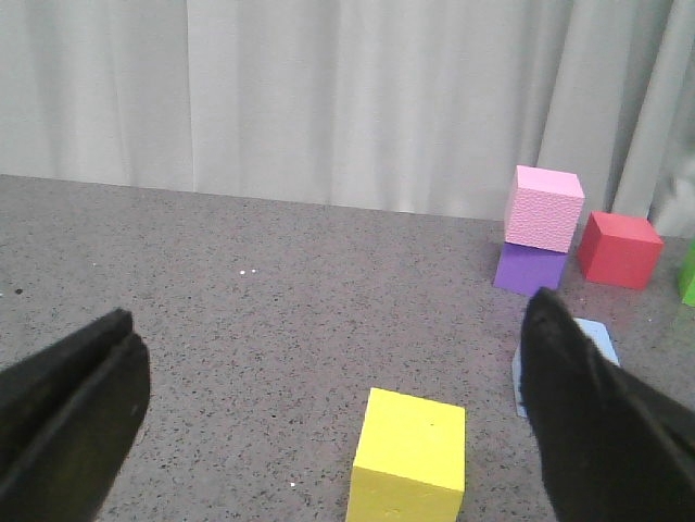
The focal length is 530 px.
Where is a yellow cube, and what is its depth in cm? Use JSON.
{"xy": [409, 455], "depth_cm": 29.7}
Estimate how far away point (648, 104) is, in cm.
63.2
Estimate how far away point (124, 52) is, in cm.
63.5
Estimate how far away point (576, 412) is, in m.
0.08
